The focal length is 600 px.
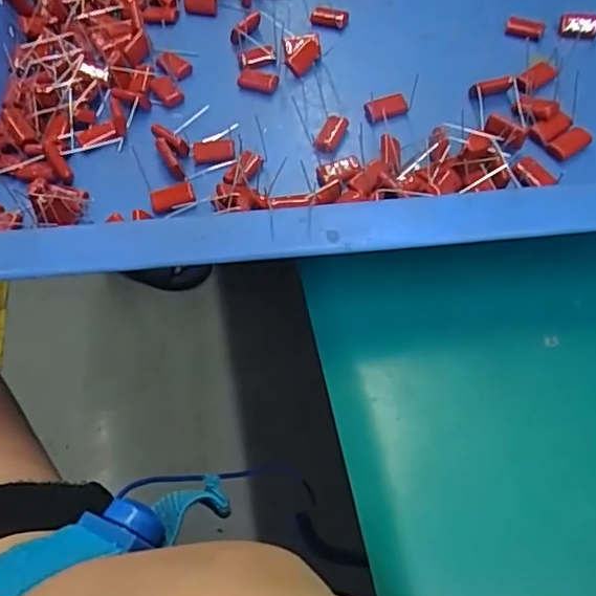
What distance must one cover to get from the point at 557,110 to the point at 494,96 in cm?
2.5

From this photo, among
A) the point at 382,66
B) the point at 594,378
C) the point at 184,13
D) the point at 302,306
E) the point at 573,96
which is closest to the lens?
the point at 594,378

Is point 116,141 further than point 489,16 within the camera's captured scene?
No

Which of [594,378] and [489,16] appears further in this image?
[489,16]

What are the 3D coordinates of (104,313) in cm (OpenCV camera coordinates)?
(-37.9, 3.1, 118.2)

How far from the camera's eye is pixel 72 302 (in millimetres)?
1177

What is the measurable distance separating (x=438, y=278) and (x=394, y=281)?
0.015 metres

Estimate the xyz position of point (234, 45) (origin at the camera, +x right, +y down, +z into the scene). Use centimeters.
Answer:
(-2.8, -11.2, 27.0)

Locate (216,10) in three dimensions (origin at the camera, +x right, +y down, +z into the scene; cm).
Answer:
(-3.8, -13.4, 28.4)

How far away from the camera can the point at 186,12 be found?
288 millimetres

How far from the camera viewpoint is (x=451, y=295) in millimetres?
198

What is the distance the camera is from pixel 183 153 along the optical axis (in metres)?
0.233

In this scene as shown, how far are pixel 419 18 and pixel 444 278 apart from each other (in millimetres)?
140

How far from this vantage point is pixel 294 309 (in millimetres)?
1138

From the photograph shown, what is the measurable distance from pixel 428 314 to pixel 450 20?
151 mm

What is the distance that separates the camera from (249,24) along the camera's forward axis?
269 mm

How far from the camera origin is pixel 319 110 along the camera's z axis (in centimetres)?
24.3

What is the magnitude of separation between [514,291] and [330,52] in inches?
5.29

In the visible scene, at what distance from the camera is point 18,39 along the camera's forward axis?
0.269 meters

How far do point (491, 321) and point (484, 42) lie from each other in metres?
0.138

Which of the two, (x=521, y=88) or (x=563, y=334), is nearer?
(x=563, y=334)

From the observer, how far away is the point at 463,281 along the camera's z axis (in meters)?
0.198

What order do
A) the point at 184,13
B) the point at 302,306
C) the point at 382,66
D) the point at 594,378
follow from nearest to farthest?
the point at 594,378 → the point at 382,66 → the point at 184,13 → the point at 302,306
